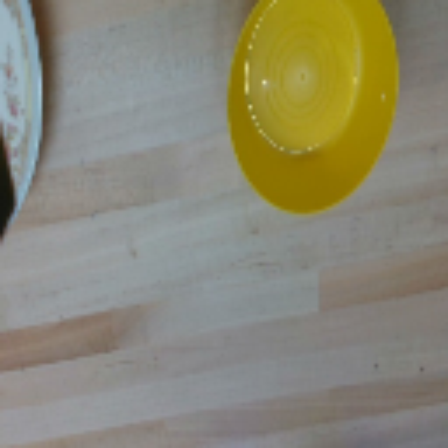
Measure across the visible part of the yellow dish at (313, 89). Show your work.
True size ≈ 12.2 cm
Edges: (229, 106), (393, 106)
Apparent size = 393 - 229 = 164 px
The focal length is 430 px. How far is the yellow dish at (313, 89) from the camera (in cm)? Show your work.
Distance from the camera = focal length · true size / apparent size = 430 · 12.2 / 164 = 32.0 cm
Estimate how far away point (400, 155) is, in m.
0.35
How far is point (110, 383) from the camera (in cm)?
42.9
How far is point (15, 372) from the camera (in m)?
0.43
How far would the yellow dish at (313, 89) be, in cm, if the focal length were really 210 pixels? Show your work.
Distance from the camera = focal length · true size / apparent size = 210 · 12.2 / 164 = 15.6 cm
